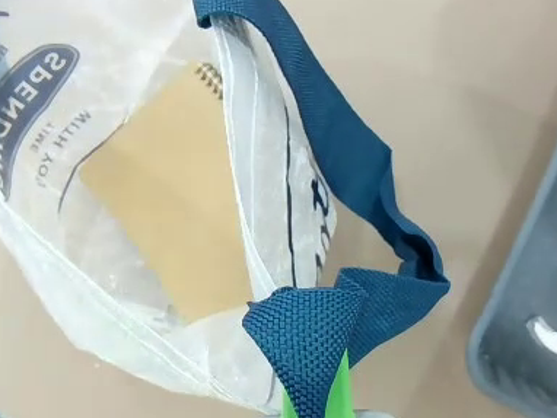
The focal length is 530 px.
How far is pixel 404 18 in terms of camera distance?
1.462ft

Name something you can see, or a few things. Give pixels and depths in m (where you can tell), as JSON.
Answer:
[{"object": "basket", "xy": [553, 313], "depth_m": 0.358}, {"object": "brown spiral notebook", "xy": [171, 188]}]

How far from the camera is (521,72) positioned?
1.329 feet

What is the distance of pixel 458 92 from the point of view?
1.370 ft

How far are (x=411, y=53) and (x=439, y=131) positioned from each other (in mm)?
78

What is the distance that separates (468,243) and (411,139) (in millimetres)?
97

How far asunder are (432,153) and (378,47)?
4.33 inches

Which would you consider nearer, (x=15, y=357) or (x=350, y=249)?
(x=350, y=249)

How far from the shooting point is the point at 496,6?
0.422m

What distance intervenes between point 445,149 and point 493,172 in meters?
0.043

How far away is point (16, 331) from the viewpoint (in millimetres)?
502

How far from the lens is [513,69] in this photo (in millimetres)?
407

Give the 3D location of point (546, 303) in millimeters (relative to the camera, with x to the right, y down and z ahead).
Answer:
(204, 69, 362)

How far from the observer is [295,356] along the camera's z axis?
11.8cm

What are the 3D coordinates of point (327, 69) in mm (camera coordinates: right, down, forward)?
(42, -125, 457)

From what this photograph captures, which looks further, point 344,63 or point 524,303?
point 344,63

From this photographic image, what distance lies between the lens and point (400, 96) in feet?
1.415

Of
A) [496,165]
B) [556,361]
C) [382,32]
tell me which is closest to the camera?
[556,361]
